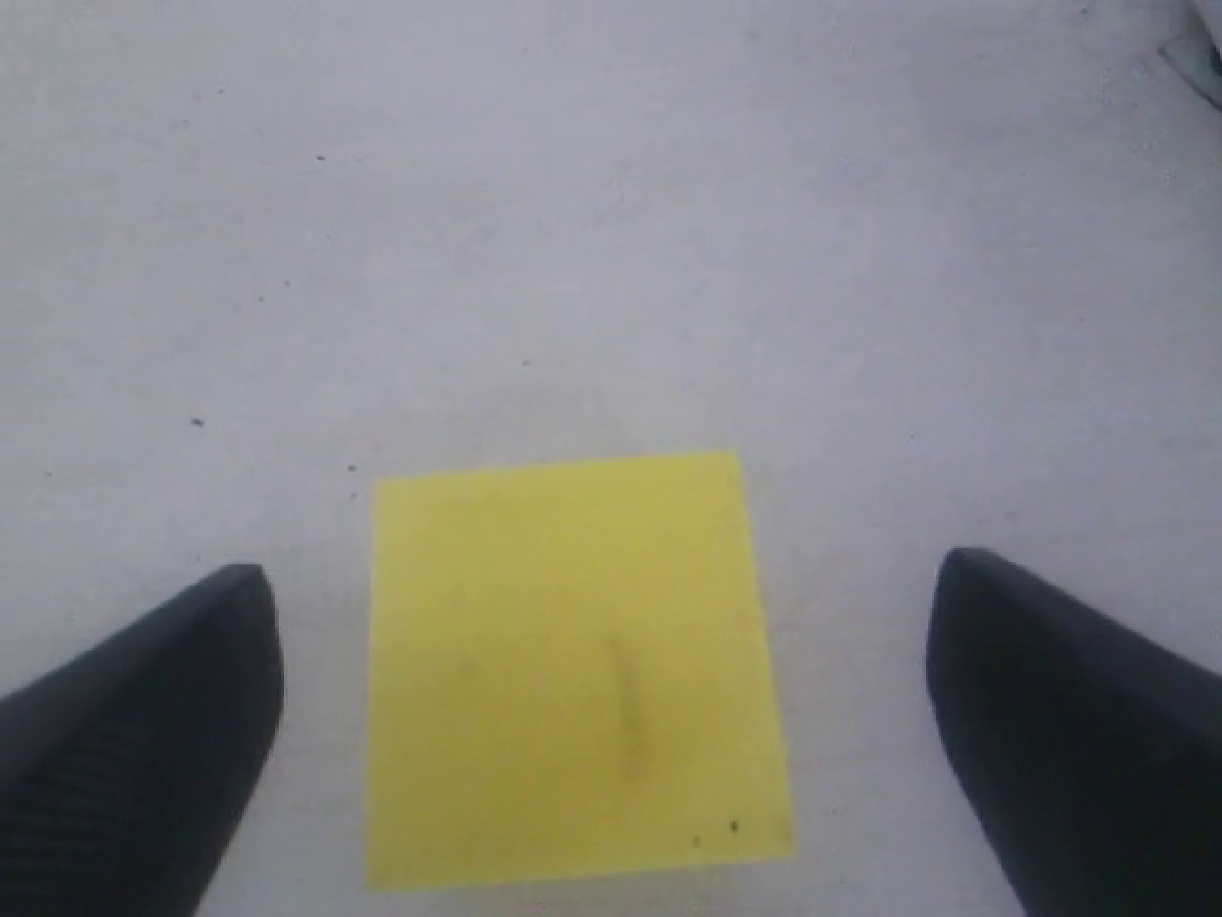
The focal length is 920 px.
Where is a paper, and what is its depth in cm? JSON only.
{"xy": [575, 721], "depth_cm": 13.4}
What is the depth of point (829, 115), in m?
0.258
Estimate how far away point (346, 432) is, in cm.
22.0
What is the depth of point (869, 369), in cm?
22.4
